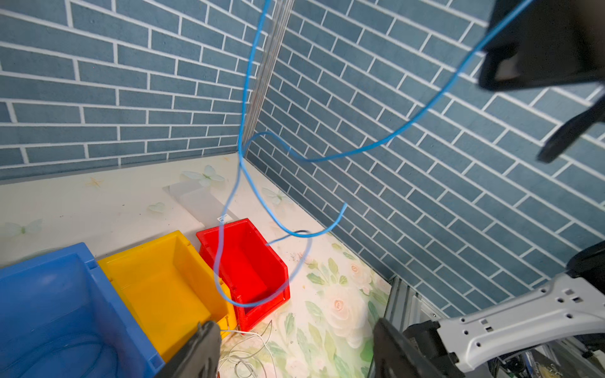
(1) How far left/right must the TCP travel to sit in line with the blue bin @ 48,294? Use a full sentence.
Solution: With respect to the gripper tips, the lateral displacement of the blue bin @ 48,294 is 29.5 centimeters to the left.
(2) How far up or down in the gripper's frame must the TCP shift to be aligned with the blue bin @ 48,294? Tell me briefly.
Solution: Shift 11.6 centimeters down.
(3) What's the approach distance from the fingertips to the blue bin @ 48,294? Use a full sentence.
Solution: Projected onto the approach axis, the distance from the fingertips to the blue bin @ 48,294 comes to 11.7 centimeters.
